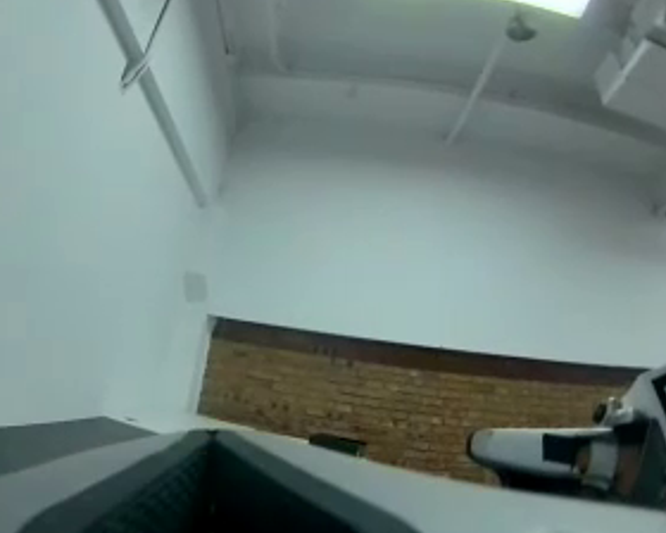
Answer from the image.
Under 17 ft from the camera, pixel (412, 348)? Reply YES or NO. YES.
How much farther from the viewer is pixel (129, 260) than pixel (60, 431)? 1.6 ft.
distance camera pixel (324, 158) 8.4 ft.
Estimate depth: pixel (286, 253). 7.5 ft.
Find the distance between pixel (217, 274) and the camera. 7.2 ft.
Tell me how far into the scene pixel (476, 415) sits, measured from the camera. 7.5 ft.
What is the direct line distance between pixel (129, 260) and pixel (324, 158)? 5.5 ft.
